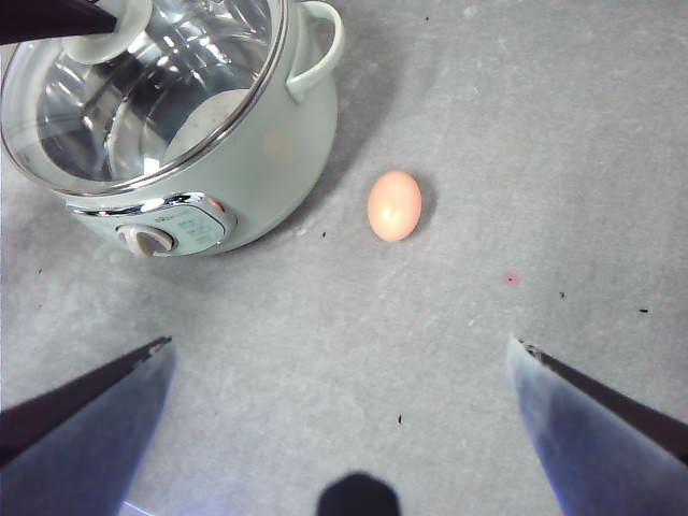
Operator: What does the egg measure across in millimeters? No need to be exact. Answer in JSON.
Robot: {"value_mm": 41}
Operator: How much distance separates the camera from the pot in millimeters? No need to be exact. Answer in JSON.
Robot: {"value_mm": 458}
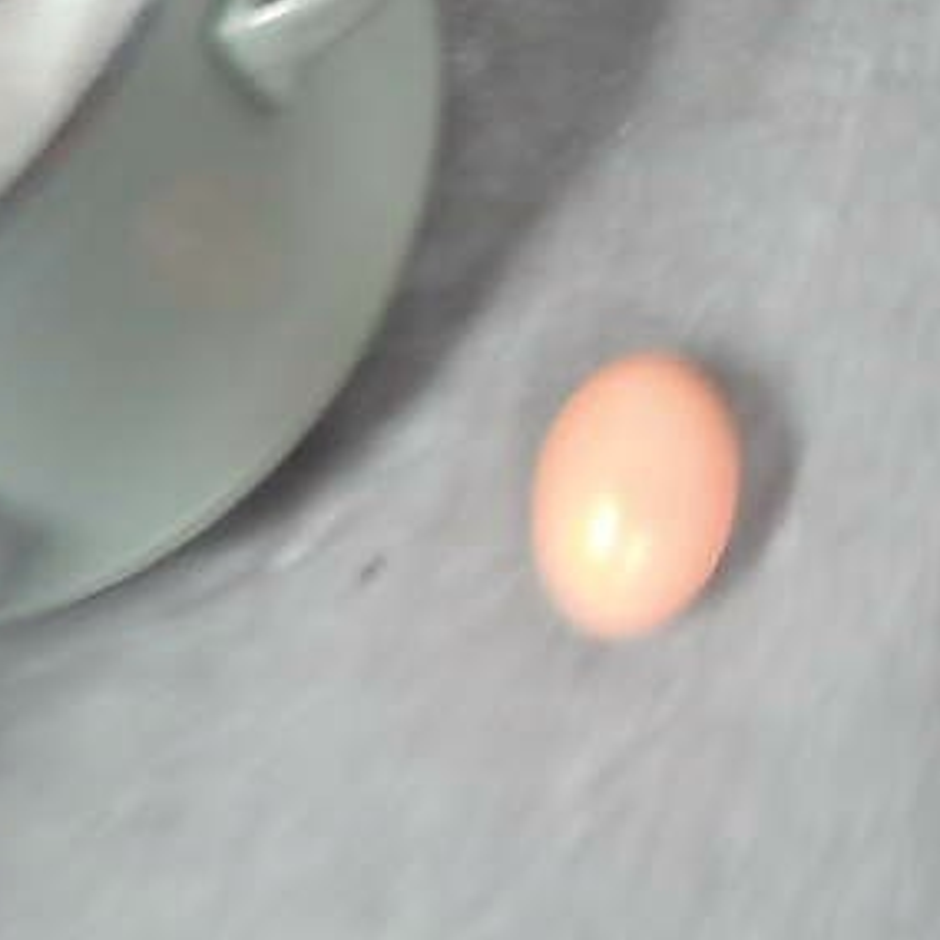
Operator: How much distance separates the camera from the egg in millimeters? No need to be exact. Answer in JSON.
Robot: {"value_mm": 300}
